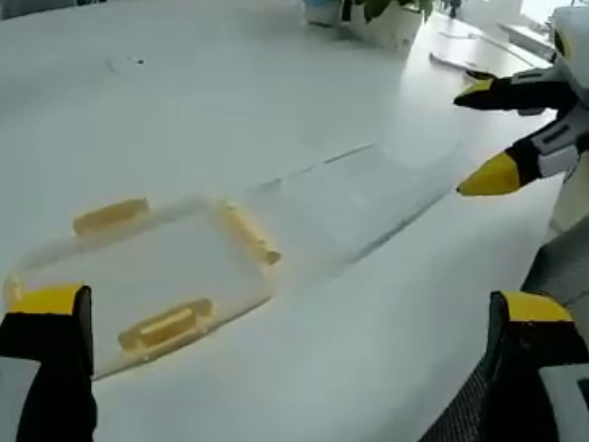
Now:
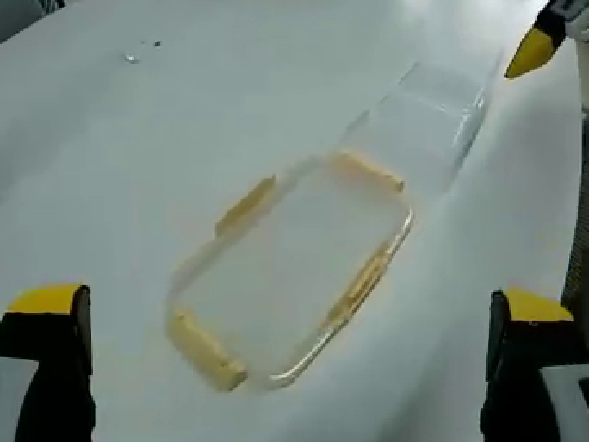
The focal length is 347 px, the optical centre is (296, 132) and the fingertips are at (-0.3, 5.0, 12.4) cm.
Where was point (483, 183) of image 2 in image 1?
[370, 287]
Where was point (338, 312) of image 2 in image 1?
[131, 343]
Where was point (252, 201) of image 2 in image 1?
[118, 215]
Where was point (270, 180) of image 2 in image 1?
[141, 201]
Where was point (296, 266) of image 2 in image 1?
[130, 288]
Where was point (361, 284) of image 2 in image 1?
[158, 327]
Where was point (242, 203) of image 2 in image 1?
[104, 211]
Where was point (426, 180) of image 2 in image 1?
[312, 261]
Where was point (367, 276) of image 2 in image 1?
[170, 323]
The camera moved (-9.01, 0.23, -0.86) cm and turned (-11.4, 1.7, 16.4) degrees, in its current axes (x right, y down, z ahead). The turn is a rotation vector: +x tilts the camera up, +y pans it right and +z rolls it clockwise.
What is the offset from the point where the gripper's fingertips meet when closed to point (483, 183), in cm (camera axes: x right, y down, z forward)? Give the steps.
In image 1: (370, 287)
Lens distortion: too large to triangulate
Estimated depth: about 27.1 cm
Right of the camera: about 16.6 cm
Down from the camera: about 4.5 cm
Offset = (right, down, depth) - fingertips = (16.6, 4.5, 27.1) - (-0.3, 5.0, 12.4) = (16.9, -0.5, 14.7) cm
Between the fingers? no
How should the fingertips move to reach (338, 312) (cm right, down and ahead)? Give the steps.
In image 1: (131, 343)
Lens distortion: too large to triangulate
Estimated depth: about 19.3 cm
Right of the camera: about 2.6 cm
Down from the camera: about 11.2 cm
Offset = (right, down, depth) - fingertips = (2.6, 11.2, 19.3) - (-0.3, 5.0, 12.4) = (2.9, 6.2, 6.9) cm
Between the fingers? no
